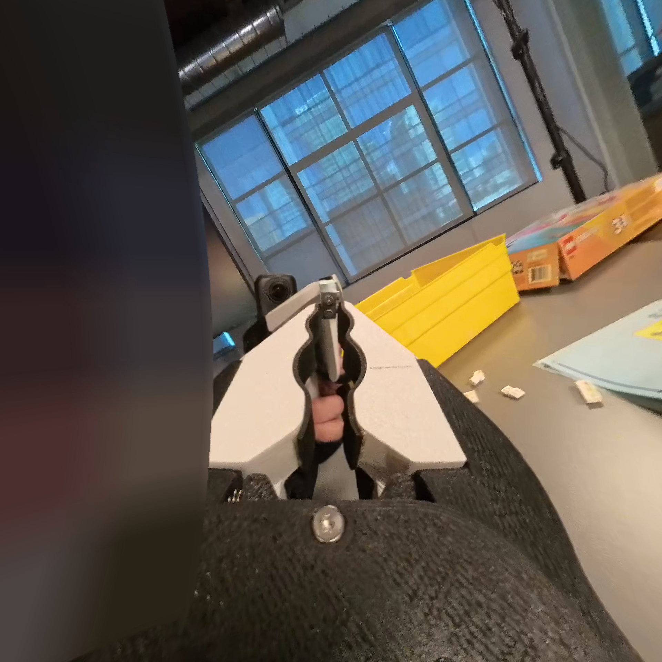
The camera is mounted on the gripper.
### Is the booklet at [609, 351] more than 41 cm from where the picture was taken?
No

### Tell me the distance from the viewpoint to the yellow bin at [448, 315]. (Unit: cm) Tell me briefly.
Around 35.7 cm.

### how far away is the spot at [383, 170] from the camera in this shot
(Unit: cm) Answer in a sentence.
Its depth is about 294.8 cm.

